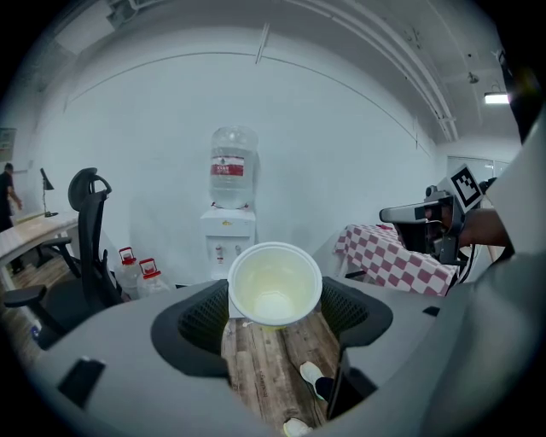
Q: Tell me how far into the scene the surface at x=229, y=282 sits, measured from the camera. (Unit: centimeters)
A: 7.8 centimeters
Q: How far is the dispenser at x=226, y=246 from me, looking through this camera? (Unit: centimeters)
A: 69.4 centimeters
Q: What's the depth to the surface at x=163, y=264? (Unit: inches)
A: 34.0 inches
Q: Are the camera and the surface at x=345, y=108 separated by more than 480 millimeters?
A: yes
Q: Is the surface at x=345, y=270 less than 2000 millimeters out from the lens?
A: yes
